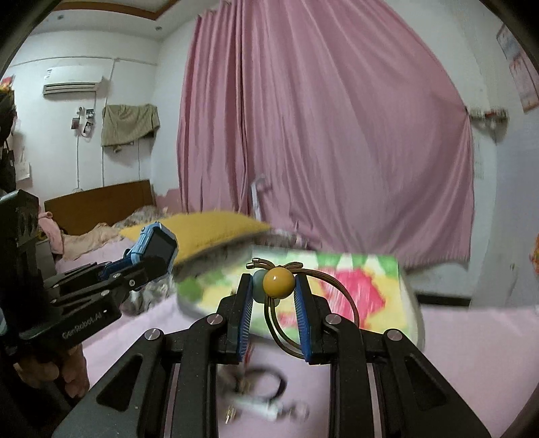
Side to side, the width of the mustard-yellow round bead near (x=278, y=281) is about 1.8 cm.
Out of the sheet near (x=266, y=394) and the mustard-yellow round bead near (x=278, y=281), the one further from the camera is the sheet.
The segment joining the sheet near (x=266, y=394) and the mustard-yellow round bead near (x=278, y=281) has a length of 14.8 cm.
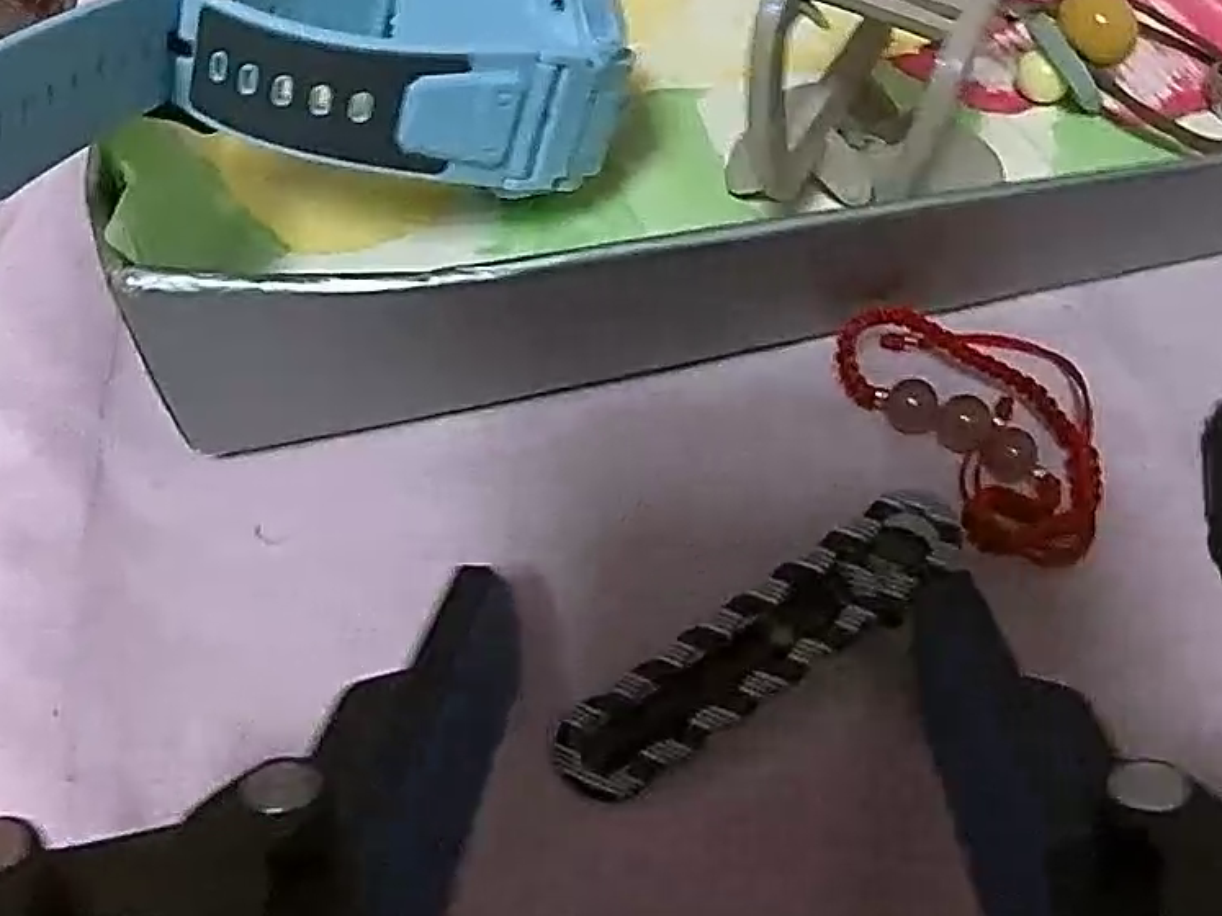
Side to side, the width of the striped hair clip near (x=756, y=651) is about 1.4 cm.
Out of the yellow bead near (x=1100, y=22) and the striped hair clip near (x=756, y=651), the one further from the camera is the yellow bead.
The segment joining the yellow bead near (x=1100, y=22) and the grey tray near (x=437, y=349) has a length of 14.8 cm.
